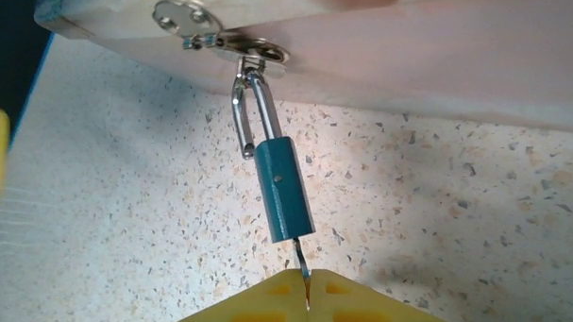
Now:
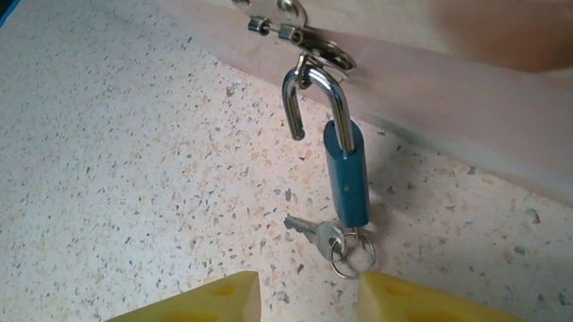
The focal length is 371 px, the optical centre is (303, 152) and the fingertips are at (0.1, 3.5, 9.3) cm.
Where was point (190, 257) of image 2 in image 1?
[199, 274]
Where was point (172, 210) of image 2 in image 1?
[179, 235]
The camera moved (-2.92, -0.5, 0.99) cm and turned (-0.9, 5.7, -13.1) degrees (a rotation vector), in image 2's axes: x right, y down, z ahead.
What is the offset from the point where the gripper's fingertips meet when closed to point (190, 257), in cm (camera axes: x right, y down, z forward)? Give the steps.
Match in image 1: (199, 274)
Lens distortion: small
Corrected for the turn = (199, 274) rotated by (0.9, -5.7, 13.1) degrees = (133, 240)
Shift in x = 133 − 190 = -57 px
Pixels from centre = 133 − 303 = -170 px
Depth = (focal length × move right − pixels from centre × move ahead) ÷ shift = (371 × (-2.92) − (-170) × 0.99) ÷ (-57) = (-1083.32 − (-168.3)) ÷ (-57) = -915.02 ÷ (-57) = 16.1 cm
Right of the camera = (x − centre x) × depth ÷ focal length = (190 − 303) × 16.1 ÷ 371 = -4.9 cm
Down from the camera = (y − centre y) × depth ÷ focal length = (257 − 152) × 16.1 ÷ 371 = 4.6 cm
Offset = (right, down, depth) − fingertips = (-4.9, 4.6, 16.1) − (0.1, 3.5, 9.3) = (-5.0, 1.1, 6.8) cm
Would the fingertips close on that exact spot? no
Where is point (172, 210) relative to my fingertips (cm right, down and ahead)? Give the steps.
Match in image 1: (179, 235)
Lens distortion: small
Corrected for the turn = (179, 235) rotated by (0.9, -5.7, 13.1) degrees = (121, 197)
Shift in x = 121 − 172 = -51 px
Pixels from centre = 121 − 303 = -182 px
Depth = (focal length × move right − pixels from centre × move ahead) ÷ shift = (371 × (-2.92) − (-182) × 0.99) ÷ (-51) = (-1083.32 − (-180.18)) ÷ (-51) = -903.14 ÷ (-51) = 17.7 cm
Right of the camera = (x − centre x) × depth ÷ focal length = (172 − 303) × 17.7 ÷ 371 = -6.2 cm
Down from the camera = (y − centre y) × depth ÷ focal length = (210 − 152) × 17.7 ÷ 371 = 2.8 cm
Offset = (right, down, depth) − fingertips = (-6.2, 2.8, 17.7) − (0.1, 3.5, 9.3) = (-6.3, -0.7, 8.4) cm
Would the fingertips close on that exact spot? no
